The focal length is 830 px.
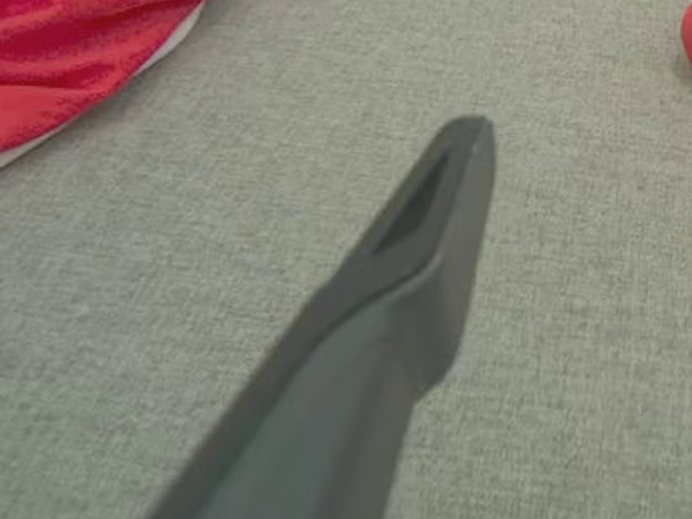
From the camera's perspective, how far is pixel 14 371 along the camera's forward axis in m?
0.218

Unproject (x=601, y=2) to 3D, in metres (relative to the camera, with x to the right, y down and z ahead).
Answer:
(0.087, -0.090, 0.280)

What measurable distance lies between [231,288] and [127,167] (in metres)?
0.055

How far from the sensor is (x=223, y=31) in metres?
0.290

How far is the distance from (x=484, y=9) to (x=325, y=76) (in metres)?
0.061

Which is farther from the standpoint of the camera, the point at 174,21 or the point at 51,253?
the point at 174,21

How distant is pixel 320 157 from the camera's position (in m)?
0.244

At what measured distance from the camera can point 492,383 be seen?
7.62 inches

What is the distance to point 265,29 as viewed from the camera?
0.287 meters

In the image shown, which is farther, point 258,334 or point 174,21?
point 174,21

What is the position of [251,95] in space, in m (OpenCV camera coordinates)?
(-0.028, -0.049, 0.266)

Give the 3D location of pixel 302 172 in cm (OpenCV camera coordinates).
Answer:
(-1.1, -2.4, 24.2)

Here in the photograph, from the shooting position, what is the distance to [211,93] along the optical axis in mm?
268

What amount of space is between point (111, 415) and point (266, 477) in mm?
141

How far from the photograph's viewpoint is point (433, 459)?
18.7cm

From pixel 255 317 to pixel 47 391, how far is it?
4.3 cm

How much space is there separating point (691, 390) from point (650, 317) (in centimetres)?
2.1

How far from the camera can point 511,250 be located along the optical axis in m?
0.214

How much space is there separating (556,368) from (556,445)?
0.71 inches

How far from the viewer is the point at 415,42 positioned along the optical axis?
0.273 metres
